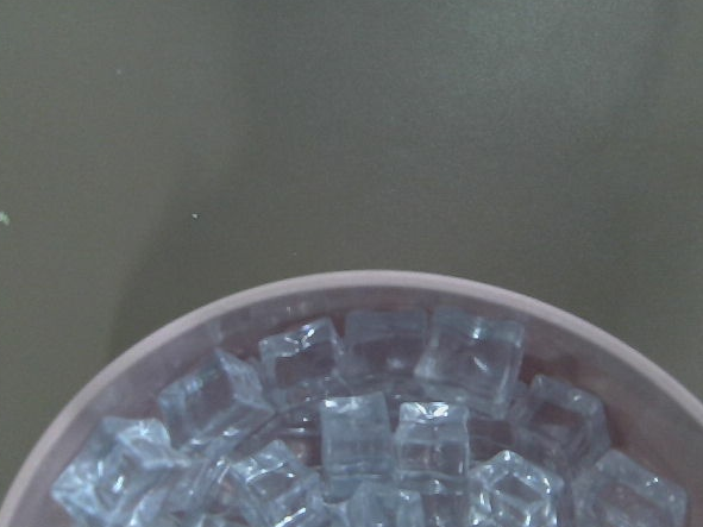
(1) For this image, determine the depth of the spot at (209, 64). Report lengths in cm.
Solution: 22.5 centimetres
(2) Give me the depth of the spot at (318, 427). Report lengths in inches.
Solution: 6.6 inches
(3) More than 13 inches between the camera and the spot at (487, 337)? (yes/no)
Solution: no
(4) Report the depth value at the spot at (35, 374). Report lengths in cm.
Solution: 23.2 centimetres
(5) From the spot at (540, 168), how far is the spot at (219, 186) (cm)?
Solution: 12.8 centimetres
